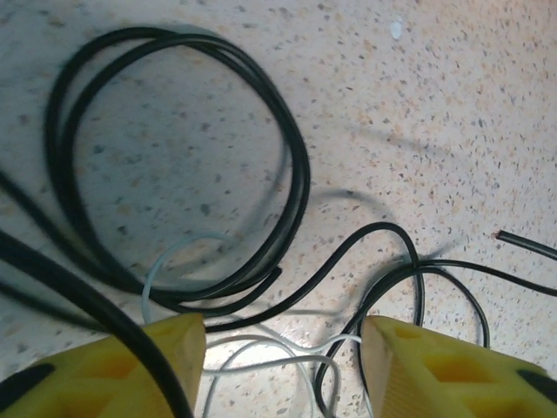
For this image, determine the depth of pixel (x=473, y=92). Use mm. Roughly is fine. 177 mm
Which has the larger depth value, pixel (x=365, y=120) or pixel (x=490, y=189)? pixel (x=490, y=189)
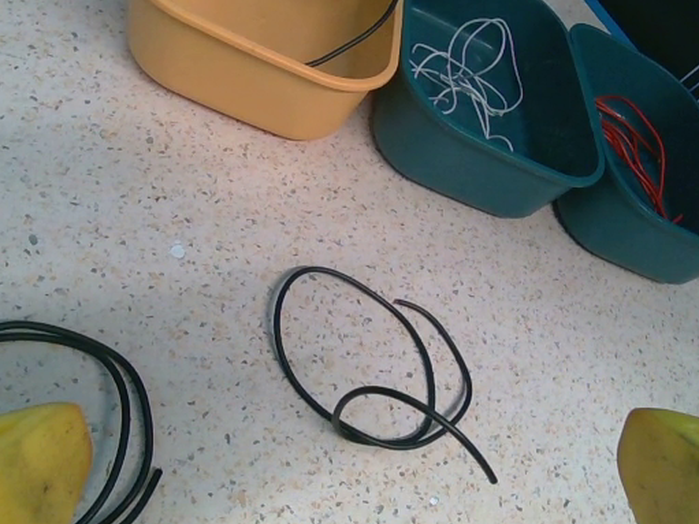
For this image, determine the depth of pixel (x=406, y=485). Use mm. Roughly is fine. 258 mm
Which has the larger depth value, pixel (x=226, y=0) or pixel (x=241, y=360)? pixel (x=226, y=0)
